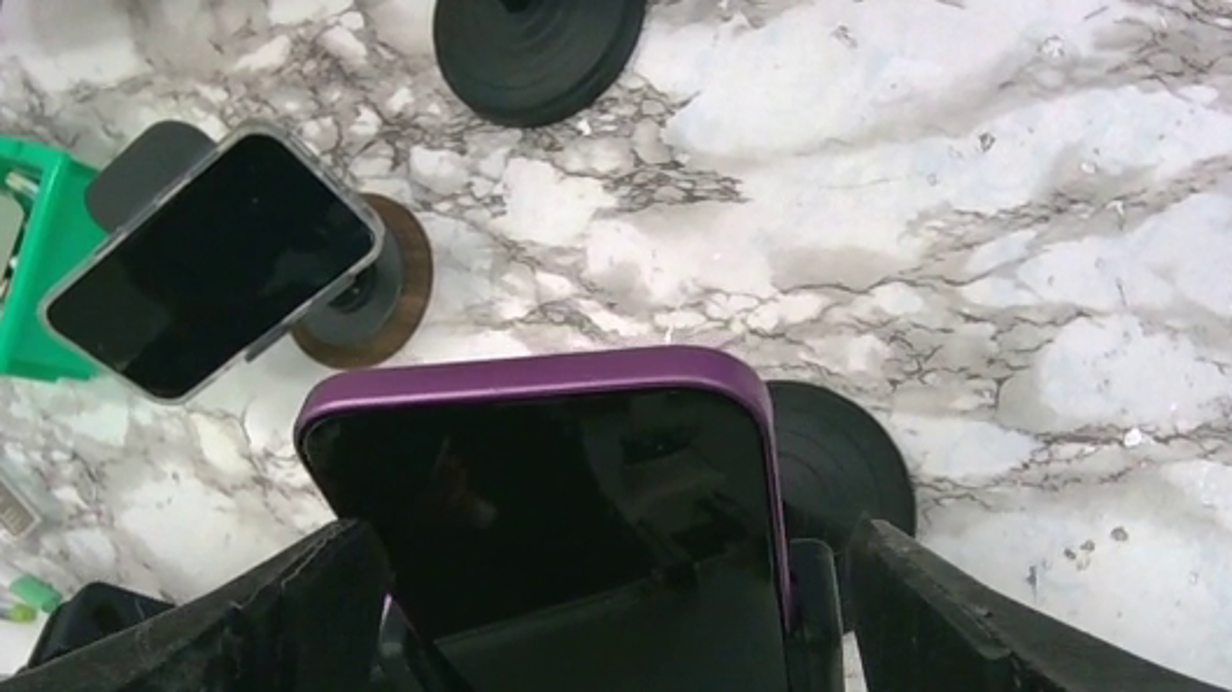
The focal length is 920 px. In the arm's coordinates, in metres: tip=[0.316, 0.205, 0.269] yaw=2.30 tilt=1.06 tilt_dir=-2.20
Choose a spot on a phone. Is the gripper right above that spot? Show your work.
Phone: at (557, 499)
Where the gripper would land: (609, 543)
Error right in the image ≈ -0.006 m
Error up in the image ≈ 0.007 m
Image right, in the arm's axes = (cos(yaw), sin(yaw)) = (cos(2.30), sin(2.30)) = (-0.666, 0.746)
Image up, in the arm's axes = (-sin(yaw), cos(yaw)) = (-0.746, -0.666)
Move = error right × image right + error up × image up = -0.006 × (-0.666, 0.746) + 0.007 × (-0.746, -0.666) = (-0.001, -0.009) m
Goal = tip + move = (0.316, 0.205) + (-0.001, -0.009) = (0.315, 0.196) m
Length of the move = √((-0.001)² + (-0.009)²) = 0.009 m
Lined up (within 0.02 m)? 0.009 < 0.02, so yes
